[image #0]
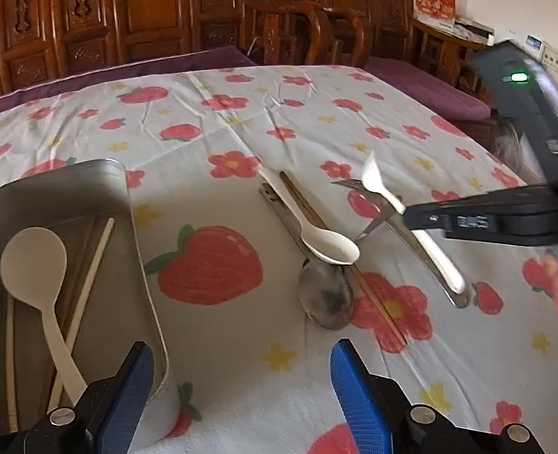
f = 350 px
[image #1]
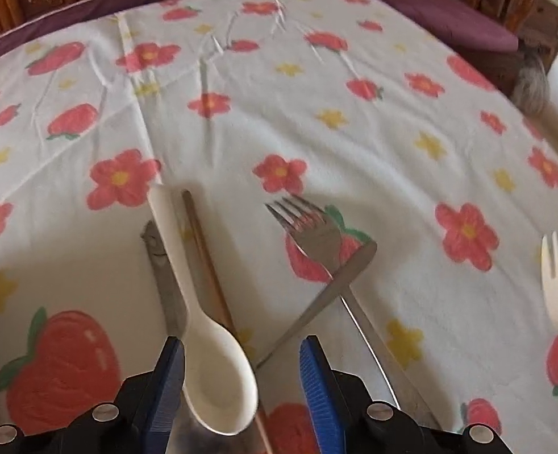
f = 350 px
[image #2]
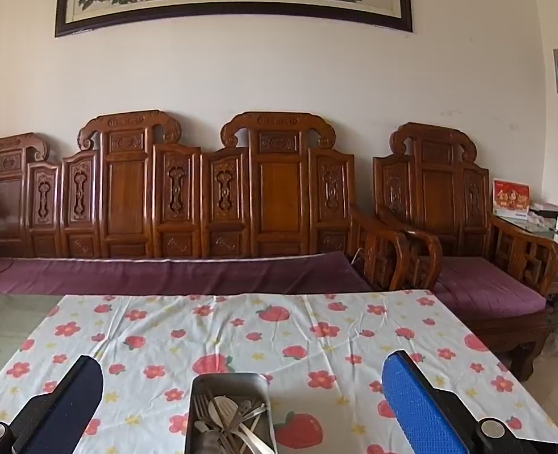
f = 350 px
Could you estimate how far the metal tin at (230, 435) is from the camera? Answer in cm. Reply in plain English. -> Its depth is about 44.6 cm.
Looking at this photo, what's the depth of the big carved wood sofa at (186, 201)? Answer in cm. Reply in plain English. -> The big carved wood sofa at (186, 201) sits about 153.7 cm away.
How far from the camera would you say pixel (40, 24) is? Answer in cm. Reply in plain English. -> It's 131.4 cm away.
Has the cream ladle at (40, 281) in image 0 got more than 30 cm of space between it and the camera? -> no
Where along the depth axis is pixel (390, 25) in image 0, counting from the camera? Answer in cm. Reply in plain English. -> The depth is 136.6 cm.
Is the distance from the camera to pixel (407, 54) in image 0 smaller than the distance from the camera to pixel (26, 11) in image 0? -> no
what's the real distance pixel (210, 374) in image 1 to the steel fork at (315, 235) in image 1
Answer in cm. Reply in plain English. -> That's roughly 10.1 cm.
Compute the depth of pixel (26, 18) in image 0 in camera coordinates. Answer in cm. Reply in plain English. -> It's roughly 81.0 cm from the lens.
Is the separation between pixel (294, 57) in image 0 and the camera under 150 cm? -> yes
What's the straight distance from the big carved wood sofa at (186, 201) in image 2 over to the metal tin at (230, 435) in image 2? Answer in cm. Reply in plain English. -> Close to 122.1 cm.
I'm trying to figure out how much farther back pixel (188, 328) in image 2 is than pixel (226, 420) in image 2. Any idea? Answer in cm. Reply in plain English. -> I'd say 29.0 cm.
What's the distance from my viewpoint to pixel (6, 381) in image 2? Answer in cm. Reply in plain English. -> 48.8 cm, roughly.
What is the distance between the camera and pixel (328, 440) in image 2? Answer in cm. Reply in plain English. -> Approximately 46.2 cm.
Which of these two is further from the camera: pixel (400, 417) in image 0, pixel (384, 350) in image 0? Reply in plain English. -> Pixel (384, 350) in image 0, by depth.
